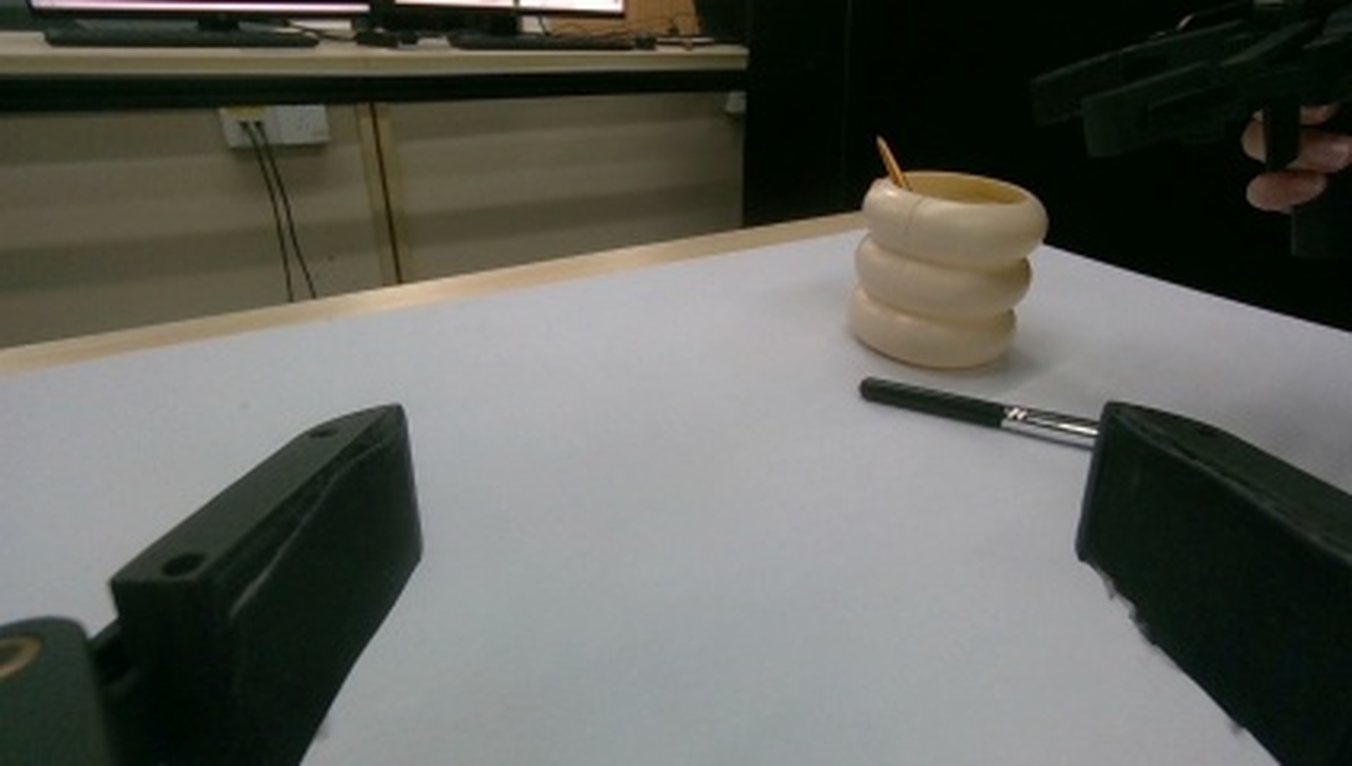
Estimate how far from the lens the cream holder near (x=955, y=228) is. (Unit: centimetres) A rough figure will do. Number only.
37
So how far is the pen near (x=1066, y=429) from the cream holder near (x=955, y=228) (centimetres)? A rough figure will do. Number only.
12
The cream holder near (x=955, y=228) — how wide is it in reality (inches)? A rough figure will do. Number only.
4
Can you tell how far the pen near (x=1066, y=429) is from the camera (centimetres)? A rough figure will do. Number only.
35
